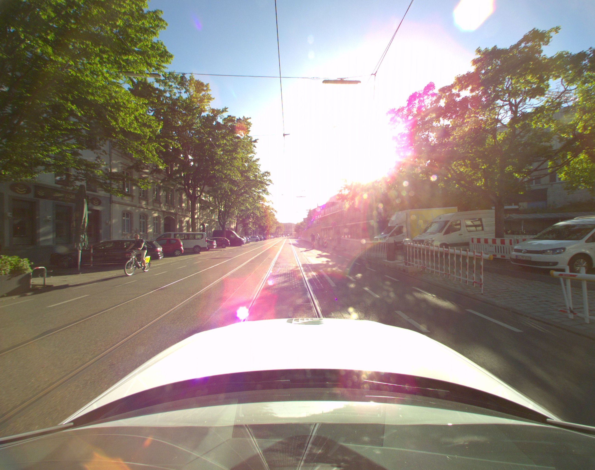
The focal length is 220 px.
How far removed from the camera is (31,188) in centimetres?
1259

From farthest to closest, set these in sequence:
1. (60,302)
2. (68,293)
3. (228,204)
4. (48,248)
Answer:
(228,204)
(48,248)
(68,293)
(60,302)

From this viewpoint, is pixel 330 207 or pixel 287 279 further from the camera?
pixel 330 207

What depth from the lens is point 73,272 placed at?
10.0 meters

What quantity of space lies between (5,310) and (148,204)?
20.8 meters

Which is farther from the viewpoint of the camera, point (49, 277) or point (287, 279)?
point (49, 277)

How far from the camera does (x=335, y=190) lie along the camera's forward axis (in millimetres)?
26639

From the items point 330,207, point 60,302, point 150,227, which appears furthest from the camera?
point 330,207

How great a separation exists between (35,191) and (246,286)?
15.5 m

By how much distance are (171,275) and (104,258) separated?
6258mm

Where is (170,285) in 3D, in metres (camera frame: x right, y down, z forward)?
(-4.16, 1.62, 7.05)

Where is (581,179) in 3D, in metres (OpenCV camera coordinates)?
(20.32, -3.91, 16.15)

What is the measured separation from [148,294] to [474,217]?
53.2 feet

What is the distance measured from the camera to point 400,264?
31.7 feet

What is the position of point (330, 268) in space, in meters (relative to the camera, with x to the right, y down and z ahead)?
(1.29, 1.55, 9.97)

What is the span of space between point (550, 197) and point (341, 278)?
4773cm

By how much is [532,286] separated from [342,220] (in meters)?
39.6

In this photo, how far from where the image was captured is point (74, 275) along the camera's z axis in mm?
9567

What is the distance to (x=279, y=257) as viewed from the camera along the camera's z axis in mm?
15681

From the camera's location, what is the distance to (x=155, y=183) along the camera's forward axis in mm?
13709

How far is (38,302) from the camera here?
563 centimetres

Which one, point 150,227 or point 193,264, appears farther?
point 150,227

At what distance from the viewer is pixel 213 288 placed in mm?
6515
